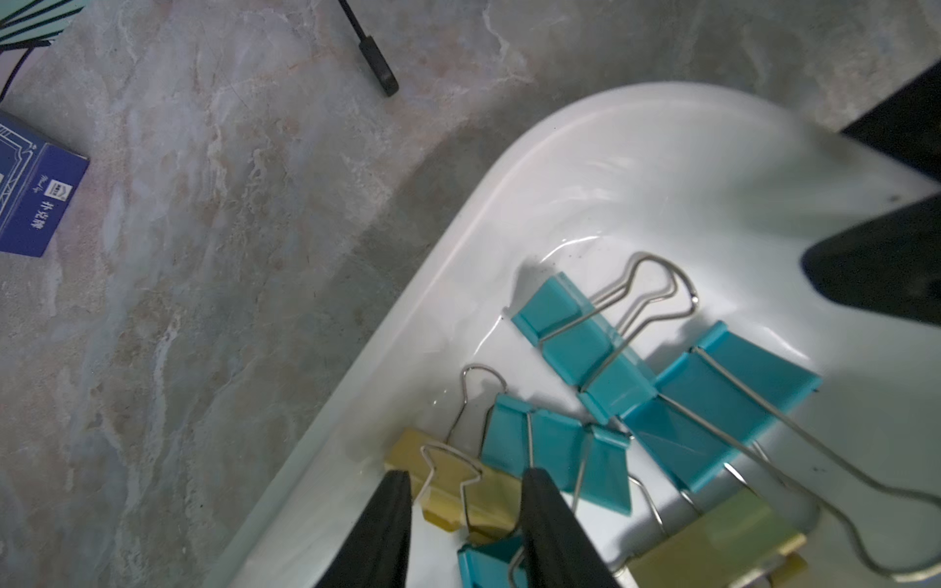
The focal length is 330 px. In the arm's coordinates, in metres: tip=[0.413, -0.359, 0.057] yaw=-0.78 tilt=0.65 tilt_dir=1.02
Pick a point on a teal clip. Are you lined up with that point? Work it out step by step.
Teal clip: at (566, 444)
Where the gripper would land if lowered vertically: (478, 456)
Offset right in the picture ≈ 0.033 m
Offset up in the picture ≈ 0.005 m
Picture right, in the arm's axes = (cos(yaw), sin(yaw)) = (cos(-0.78), sin(-0.78)) = (0.711, -0.703)
Picture up, in the arm's axes = (-sin(yaw), cos(yaw)) = (0.703, 0.711)
Move = offset right * picture right + offset up * picture up = 0.033 * (0.711, -0.703) + 0.005 * (0.703, 0.711) = (0.027, -0.020) m
Goal = tip + move = (0.413, -0.359) + (0.027, -0.020) = (0.440, -0.379) m
Distance to move = sqrt(0.027^2 + (-0.020)^2) = 0.034 m
Lined up (within 0.02 m)? 0.034 >= 0.02, so no
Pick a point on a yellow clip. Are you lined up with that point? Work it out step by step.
Yellow clip: at (494, 493)
Where the gripper would land if lowered vertically: (478, 456)
Offset right in the picture ≈ 0.007 m
Offset up in the picture ≈ -0.011 m
Picture right, in the arm's axes = (cos(yaw), sin(yaw)) = (cos(-0.78), sin(-0.78)) = (0.711, -0.703)
Picture up, in the arm's axes = (-sin(yaw), cos(yaw)) = (0.703, 0.711)
Move = offset right * picture right + offset up * picture up = 0.007 * (0.711, -0.703) + (-0.011) * (0.703, 0.711) = (-0.003, -0.013) m
Goal = tip + move = (0.413, -0.359) + (-0.003, -0.013) = (0.410, -0.372) m
Distance to move = sqrt((-0.003)^2 + (-0.013)^2) = 0.013 m
Lined up (within 0.02 m)? 0.013 < 0.02, so yes
